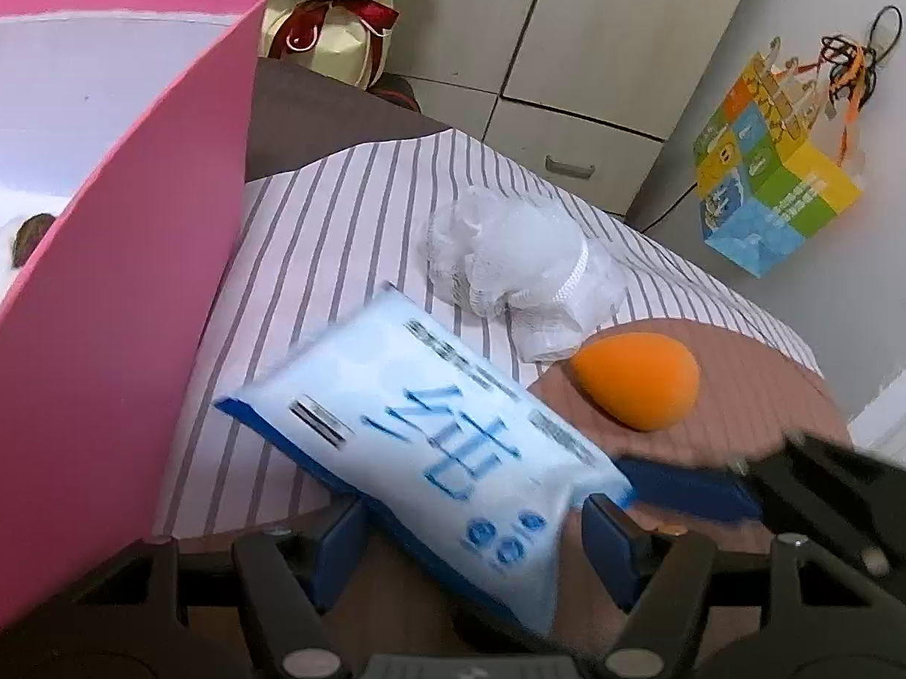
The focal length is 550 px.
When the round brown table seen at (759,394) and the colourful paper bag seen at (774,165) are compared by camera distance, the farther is the colourful paper bag.
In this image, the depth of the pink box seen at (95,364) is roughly 0.086 m.
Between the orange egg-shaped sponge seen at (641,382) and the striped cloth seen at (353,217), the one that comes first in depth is the orange egg-shaped sponge.
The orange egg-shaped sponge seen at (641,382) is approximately 0.051 m in width.
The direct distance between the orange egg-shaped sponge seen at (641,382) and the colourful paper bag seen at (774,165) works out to 0.485 m.
